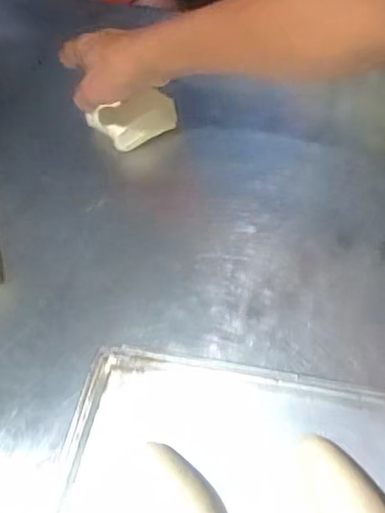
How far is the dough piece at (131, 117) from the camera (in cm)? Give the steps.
Endpoints: (102, 133), (172, 98)
True size ≈ 9.2 cm
Size in the image = √((172 − 102)² + (133 − 98)²) = 78 px
Focal length ≈ 480 px
Depth = focal length × true size ÷ size in the image = 480 × 9.2 ÷ 78 = 56.6 cm
